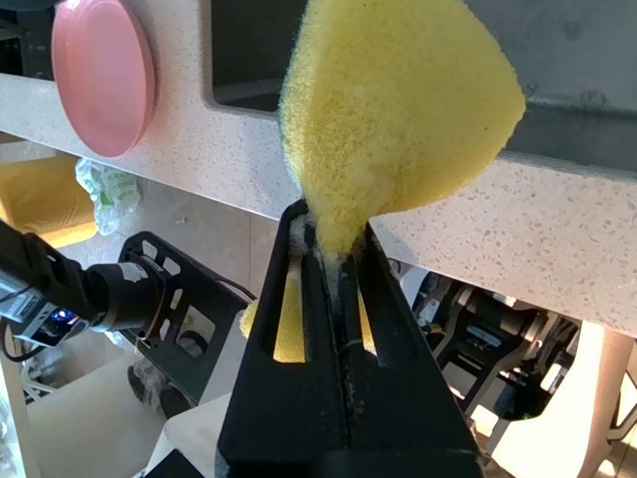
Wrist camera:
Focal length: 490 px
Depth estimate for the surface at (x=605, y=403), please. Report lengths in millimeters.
I'd estimate 978 millimeters.
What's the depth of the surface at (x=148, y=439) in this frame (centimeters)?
Close to 187.9 centimeters.
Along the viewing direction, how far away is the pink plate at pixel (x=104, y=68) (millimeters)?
579 millimeters or so.
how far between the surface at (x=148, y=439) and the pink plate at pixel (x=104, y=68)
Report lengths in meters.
It's about 1.693 meters.
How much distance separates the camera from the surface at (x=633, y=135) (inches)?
It's 15.8 inches away.
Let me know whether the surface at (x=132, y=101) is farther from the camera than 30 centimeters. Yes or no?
Yes.
